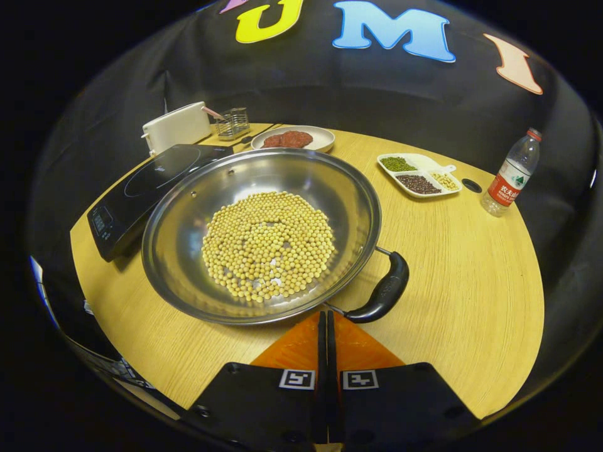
- camera-to-white divided dish located at <420, 176> distance: 13.7 in.
- less depth (the white box-shaped toaster located at <176, 127> vs the light wooden table located at <458, 270>): The light wooden table.
- depth of pixel <277, 142>: 18.5 in.
- depth to pixel <482, 210>: 11.0 in.
- farther one between pixel <403, 93> and pixel <222, 344>: Pixel <403, 93>.
